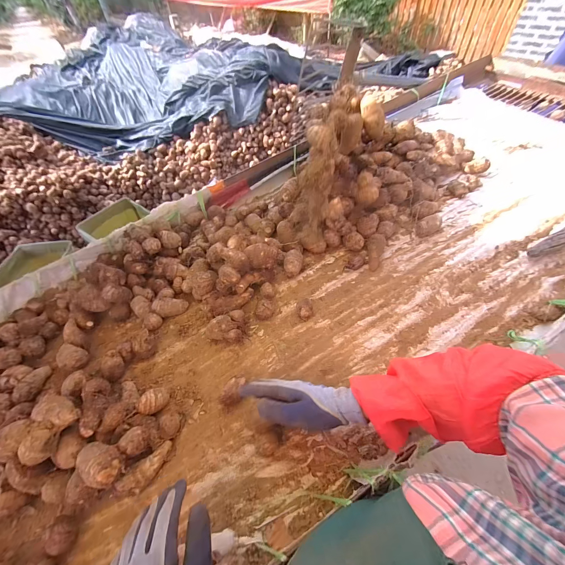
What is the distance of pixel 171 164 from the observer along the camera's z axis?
2.068 m

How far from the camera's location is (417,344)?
1.668ft

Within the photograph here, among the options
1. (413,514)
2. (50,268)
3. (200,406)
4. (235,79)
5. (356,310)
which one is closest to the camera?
(413,514)

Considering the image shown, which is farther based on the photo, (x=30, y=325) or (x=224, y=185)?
(x=224, y=185)

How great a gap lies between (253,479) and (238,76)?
94.44 inches

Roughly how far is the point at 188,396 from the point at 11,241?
1938mm

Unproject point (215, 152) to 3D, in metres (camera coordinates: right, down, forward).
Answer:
(-0.504, -0.969, 2.023)

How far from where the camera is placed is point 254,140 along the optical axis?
6.712ft

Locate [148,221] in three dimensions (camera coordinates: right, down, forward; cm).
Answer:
(-37.9, -17.1, 76.5)

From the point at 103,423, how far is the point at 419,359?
0.517m

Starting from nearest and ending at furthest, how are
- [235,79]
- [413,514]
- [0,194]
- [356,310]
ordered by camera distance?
[413,514] → [356,310] → [0,194] → [235,79]

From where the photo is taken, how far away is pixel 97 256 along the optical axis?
0.750 metres

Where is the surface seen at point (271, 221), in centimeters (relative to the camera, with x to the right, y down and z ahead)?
(-2.9, -16.2, 72.3)

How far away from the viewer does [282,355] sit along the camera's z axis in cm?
53.5

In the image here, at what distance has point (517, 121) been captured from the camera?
35.79 inches

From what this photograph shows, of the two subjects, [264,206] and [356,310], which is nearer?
[356,310]

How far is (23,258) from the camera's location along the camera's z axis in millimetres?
1049

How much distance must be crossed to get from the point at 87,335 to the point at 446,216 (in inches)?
36.84

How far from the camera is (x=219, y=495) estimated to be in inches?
16.33

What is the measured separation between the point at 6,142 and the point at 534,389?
293.5 cm

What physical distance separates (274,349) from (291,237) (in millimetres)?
277

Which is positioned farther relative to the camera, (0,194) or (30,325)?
(0,194)

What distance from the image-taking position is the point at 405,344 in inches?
20.19
